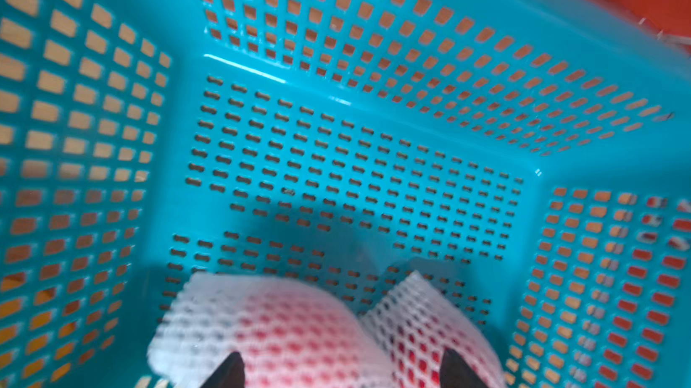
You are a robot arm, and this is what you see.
**How close are the fingertips to the teal basket at (386, 90), distance-wise?**
~14.9 centimetres.

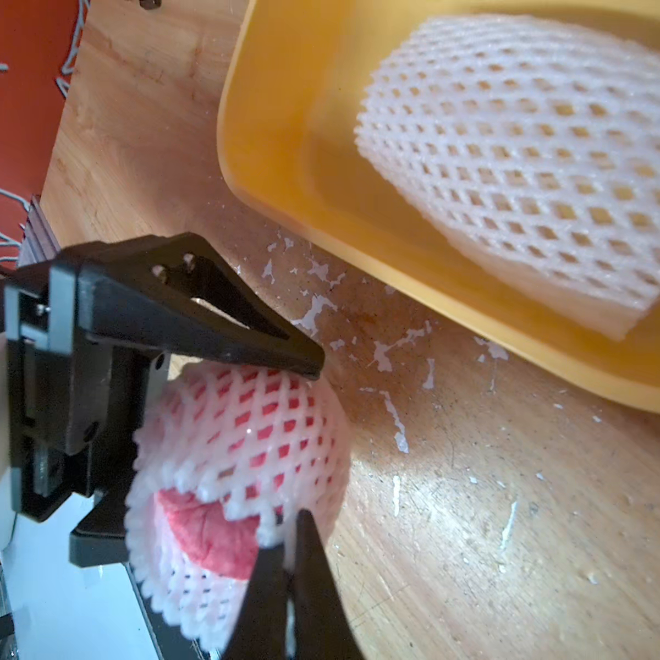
**How close are the fingertips to the held apple at (210, 537), distance-wise?**
~2.7 centimetres.

